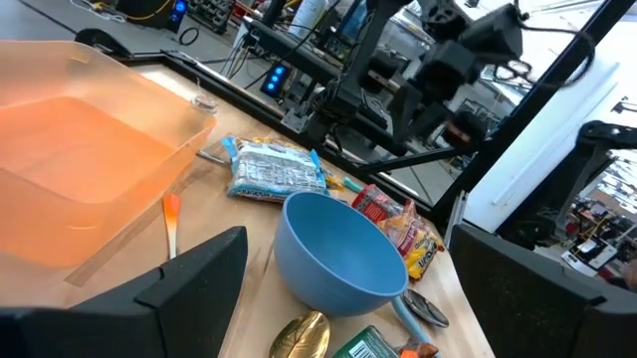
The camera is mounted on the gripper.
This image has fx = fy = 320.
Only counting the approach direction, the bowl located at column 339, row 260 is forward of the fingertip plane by 9.5 inches.
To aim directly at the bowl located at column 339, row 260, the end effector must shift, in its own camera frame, down.
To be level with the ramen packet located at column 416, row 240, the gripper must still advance 13.5 inches.
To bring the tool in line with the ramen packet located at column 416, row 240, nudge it right.
